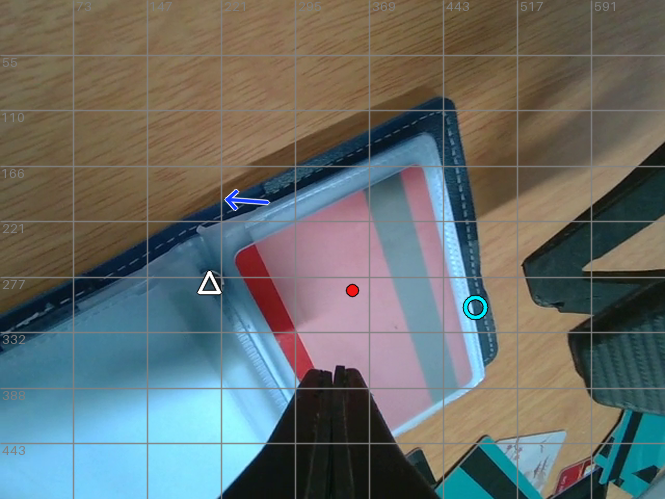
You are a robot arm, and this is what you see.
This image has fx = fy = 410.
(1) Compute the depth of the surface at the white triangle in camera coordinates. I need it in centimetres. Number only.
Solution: 9.7
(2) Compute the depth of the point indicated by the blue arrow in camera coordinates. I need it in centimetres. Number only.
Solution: 9.9
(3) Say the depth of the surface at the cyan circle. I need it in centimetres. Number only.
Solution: 14.4
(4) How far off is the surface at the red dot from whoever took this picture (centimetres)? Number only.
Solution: 11.1
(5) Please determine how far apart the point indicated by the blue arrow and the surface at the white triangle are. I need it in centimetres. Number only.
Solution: 2.0
